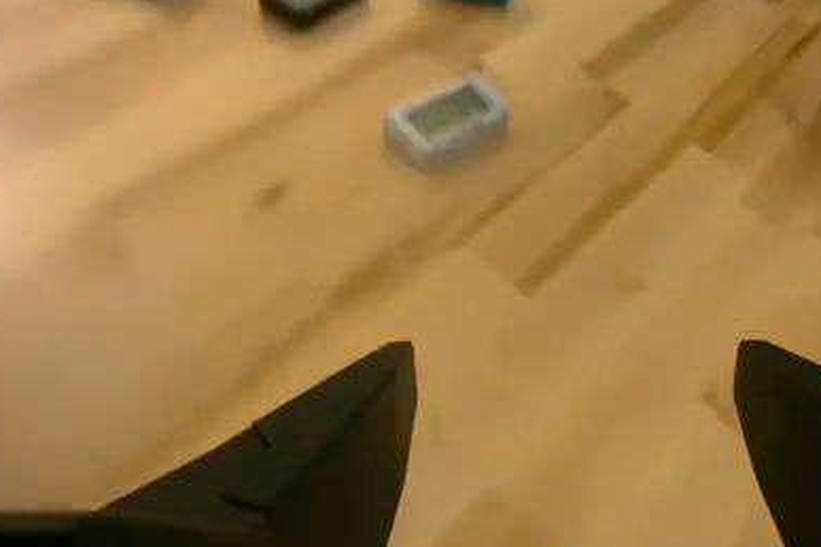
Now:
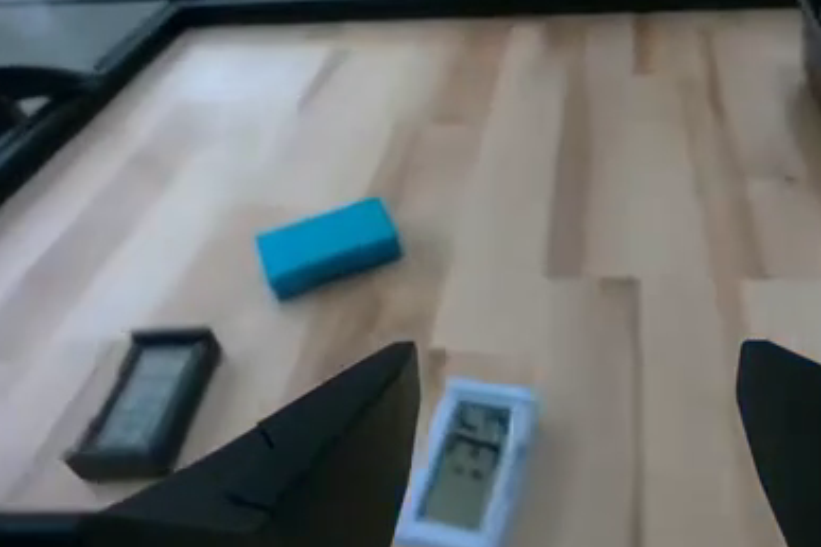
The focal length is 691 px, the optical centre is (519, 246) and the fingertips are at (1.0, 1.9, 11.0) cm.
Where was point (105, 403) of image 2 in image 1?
out of view
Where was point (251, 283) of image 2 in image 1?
out of view
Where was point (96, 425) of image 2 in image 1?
out of view
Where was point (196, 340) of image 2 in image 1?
out of view
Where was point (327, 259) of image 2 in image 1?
out of view
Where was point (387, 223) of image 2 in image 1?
out of view
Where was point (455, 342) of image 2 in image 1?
[495, 66]
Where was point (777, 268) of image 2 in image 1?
[723, 151]
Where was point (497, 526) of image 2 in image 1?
[441, 147]
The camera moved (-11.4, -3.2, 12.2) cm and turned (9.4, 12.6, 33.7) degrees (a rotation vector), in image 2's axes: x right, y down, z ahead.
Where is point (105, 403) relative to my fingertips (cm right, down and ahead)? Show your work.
Same point in image 1: out of view, so can't triangulate
Estimated depth ≈ 26.1 cm
Right of the camera ≈ -15.8 cm
Down from the camera ≈ 6.0 cm
Offset = (right, down, depth) - fingertips = (-15.8, 6.0, 26.1) - (1.0, 1.9, 11.0) = (-16.8, 4.1, 15.1) cm
Would the fingertips close on that exact spot? no
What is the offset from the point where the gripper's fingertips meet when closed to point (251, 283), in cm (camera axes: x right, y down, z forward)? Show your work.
Same point in image 1: out of view, so can't triangulate
Estimated depth ≈ 32.7 cm
Right of the camera = (x - centre x) × depth / focal length = (251 - 519) × 32.7 / 691 = -12.7 cm
Down from the camera = (y - centre y) × depth / focal length = (283 - 246) × 32.7 / 691 = 1.8 cm
Offset = (right, down, depth) - fingertips = (-12.7, 1.8, 32.7) - (1.0, 1.9, 11.0) = (-13.7, -0.1, 21.7) cm
Would the fingertips close on that exact spot? no
